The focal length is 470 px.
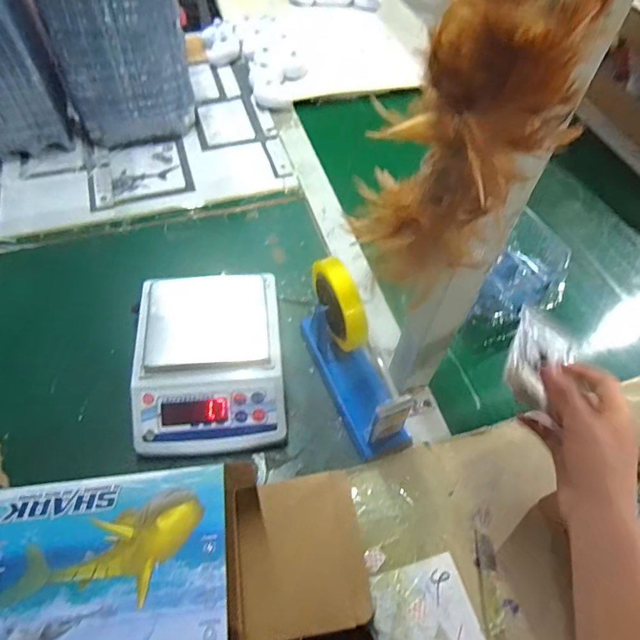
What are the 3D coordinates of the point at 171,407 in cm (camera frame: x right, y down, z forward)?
(-17.2, 10.2, 54.1)

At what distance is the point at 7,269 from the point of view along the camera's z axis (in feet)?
2.257

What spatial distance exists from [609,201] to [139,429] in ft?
2.934

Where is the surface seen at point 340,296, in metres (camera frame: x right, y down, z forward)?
(0.022, -0.026, 0.505)

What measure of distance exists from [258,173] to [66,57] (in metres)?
0.333

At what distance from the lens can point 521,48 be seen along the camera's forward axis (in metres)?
0.205

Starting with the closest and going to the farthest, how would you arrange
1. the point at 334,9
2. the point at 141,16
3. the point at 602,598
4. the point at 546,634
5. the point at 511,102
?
the point at 511,102 < the point at 602,598 < the point at 546,634 < the point at 141,16 < the point at 334,9

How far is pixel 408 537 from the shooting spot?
49.9cm

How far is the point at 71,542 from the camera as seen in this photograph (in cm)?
39.5

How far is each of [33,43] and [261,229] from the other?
427 millimetres

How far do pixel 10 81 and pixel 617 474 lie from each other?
0.922 metres

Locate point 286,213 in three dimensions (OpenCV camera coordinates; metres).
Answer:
(-0.056, -0.177, 0.779)

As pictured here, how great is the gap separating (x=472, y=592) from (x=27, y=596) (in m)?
0.406

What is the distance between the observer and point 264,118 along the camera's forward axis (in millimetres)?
915

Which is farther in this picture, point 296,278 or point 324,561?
point 296,278

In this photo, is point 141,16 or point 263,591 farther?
point 141,16

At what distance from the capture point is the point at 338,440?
22.45 inches

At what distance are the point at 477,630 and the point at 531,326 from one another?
0.999ft

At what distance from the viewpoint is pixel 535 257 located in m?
0.652

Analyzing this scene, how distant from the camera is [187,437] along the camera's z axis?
0.544 meters

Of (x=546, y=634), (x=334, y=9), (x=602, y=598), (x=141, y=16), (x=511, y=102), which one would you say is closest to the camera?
(x=511, y=102)

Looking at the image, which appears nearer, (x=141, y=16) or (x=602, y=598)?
(x=602, y=598)

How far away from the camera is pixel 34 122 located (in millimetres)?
781
